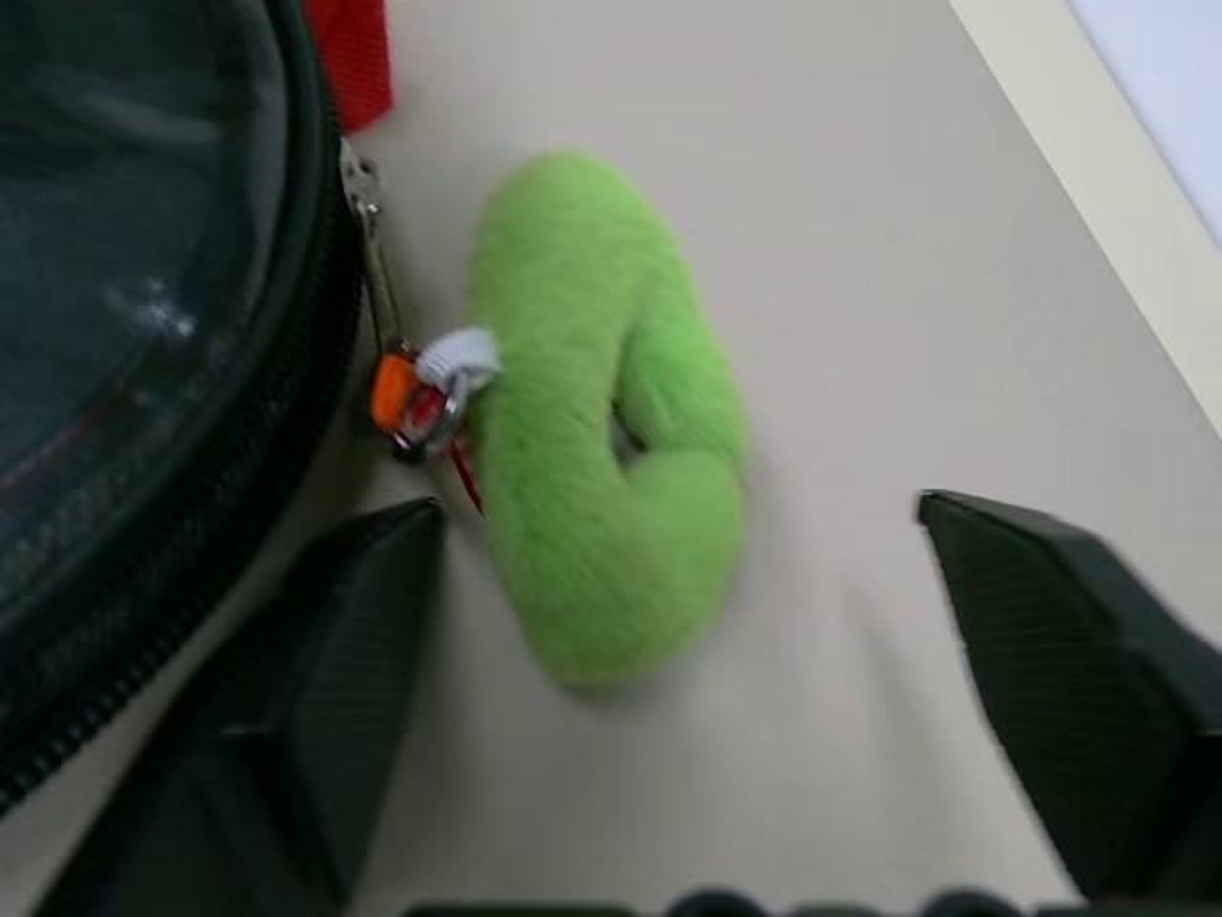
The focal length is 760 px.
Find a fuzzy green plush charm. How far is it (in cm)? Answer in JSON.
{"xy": [613, 554], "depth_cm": 9.3}
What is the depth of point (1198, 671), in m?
0.064
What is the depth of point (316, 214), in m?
0.090
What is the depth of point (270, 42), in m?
0.091
